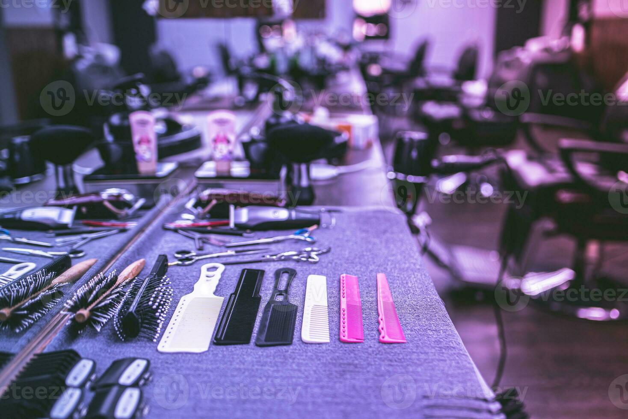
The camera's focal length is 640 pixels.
Relative to the camera, is the scissors @ (x=195, y=256) farther off than the wooden-handled brush @ (x=100, y=297)? Answer in JSON.
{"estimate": true}
Relative to the camera, is the pink comb @ (x=387, y=314) farther off than point (x=125, y=147)? Answer in JSON.
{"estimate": false}
Relative to the camera, is the flat black comb @ (x=278, y=314) farther off than point (x=106, y=208)? Answer in JSON.
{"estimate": false}
For this image, is the white comb @ (x=195, y=315) less than 100cm away from the camera? Answer in JSON.
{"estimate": true}
Could you estimate how far point (x=305, y=315) is from the camera (centimeters)? Answer in JSON.
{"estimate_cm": 72.1}
Camera distance of point (x=235, y=317) (centimeters)? Answer in JSON.
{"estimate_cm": 71.5}
In the actual world, the wooden-handled brush @ (x=100, y=297) is how far from the scissors @ (x=195, y=256) (centimeters)? Answer in JSON.
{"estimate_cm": 16.3}
